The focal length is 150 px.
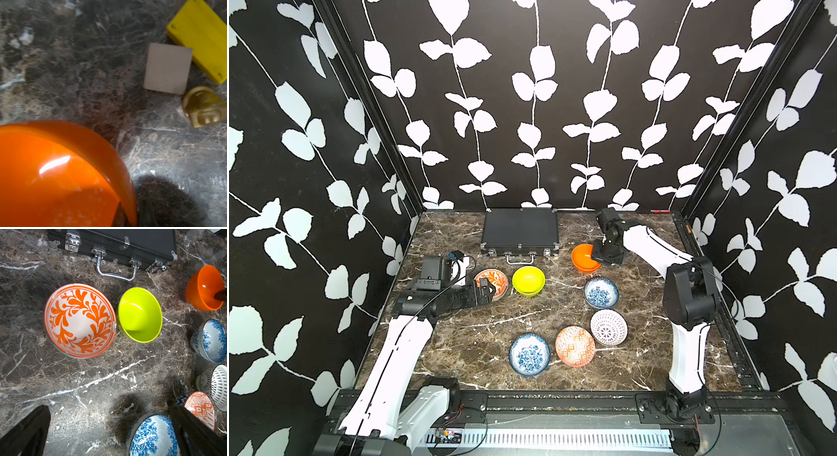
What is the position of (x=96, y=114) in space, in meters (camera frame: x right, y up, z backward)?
(-0.016, -0.001, -0.159)

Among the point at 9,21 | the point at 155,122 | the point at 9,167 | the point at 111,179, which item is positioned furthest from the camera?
the point at 9,21

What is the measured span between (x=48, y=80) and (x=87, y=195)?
0.110 m

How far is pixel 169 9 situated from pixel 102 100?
0.308ft

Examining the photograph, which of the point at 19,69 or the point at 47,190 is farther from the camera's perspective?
the point at 19,69

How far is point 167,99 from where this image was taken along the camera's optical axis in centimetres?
13.7

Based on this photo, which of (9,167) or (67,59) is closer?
(9,167)

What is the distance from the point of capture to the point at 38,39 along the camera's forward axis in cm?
16.0

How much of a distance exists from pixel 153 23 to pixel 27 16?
0.118 meters

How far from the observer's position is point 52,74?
0.536 feet

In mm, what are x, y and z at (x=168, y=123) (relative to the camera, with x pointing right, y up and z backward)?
(53, -9, -141)

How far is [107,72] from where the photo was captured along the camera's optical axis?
148mm

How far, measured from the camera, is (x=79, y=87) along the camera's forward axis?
15.8 centimetres

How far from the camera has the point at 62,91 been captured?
0.164 meters

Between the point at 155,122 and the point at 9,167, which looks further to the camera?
the point at 155,122

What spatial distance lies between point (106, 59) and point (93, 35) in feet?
0.073

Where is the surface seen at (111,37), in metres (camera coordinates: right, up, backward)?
(-0.001, 0.063, -0.141)

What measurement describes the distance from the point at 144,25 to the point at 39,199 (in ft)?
0.518

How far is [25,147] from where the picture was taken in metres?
0.113

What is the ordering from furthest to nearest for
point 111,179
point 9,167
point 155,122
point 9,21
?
point 9,21 → point 155,122 → point 9,167 → point 111,179

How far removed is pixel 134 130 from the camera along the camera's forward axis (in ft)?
0.496

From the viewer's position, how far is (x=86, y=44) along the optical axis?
14.8 centimetres

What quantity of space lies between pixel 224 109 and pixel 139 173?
10.2 cm
